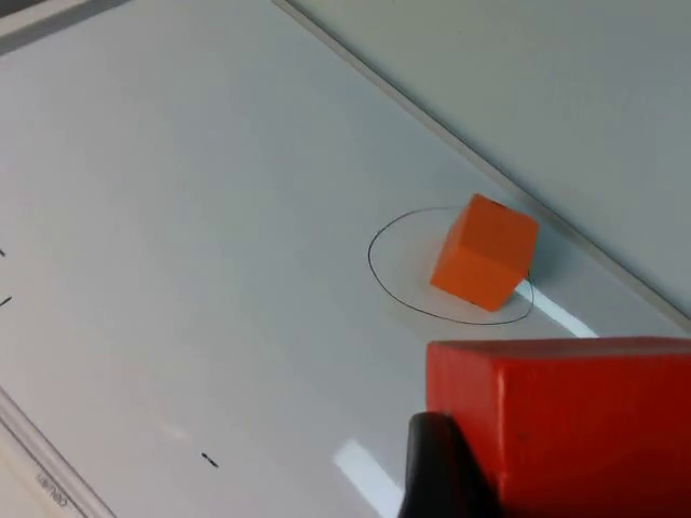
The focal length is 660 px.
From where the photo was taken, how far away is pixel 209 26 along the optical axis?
58.2 centimetres

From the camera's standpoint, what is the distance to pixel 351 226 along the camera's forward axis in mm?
493

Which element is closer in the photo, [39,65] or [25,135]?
[25,135]

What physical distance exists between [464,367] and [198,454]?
308 millimetres

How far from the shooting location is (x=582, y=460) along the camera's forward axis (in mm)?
87

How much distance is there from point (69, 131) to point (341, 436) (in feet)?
0.979

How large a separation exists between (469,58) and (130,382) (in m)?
0.435

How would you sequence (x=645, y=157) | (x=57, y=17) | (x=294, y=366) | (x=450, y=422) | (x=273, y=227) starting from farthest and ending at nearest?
(x=645, y=157) → (x=57, y=17) → (x=273, y=227) → (x=294, y=366) → (x=450, y=422)

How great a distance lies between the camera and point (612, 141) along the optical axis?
0.611 metres

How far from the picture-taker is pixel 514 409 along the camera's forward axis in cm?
8.7

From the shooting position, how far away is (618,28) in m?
0.713

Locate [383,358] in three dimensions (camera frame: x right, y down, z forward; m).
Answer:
(0.023, 0.058, 0.439)

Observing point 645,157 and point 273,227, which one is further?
point 645,157

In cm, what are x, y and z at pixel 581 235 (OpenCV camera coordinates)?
(18.7, -2.8, 53.8)

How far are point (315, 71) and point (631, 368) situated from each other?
52.8 cm

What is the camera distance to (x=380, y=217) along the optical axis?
0.504m

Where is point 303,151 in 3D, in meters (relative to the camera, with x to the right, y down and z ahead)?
(-0.036, -0.095, 0.525)

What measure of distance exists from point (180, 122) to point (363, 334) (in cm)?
22.2

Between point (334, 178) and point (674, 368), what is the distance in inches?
17.33

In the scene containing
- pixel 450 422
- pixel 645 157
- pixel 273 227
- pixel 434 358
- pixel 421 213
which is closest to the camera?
pixel 450 422

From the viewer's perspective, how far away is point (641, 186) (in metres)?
0.587

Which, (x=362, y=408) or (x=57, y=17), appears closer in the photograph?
(x=362, y=408)

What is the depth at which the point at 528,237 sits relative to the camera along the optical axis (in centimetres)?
44.0
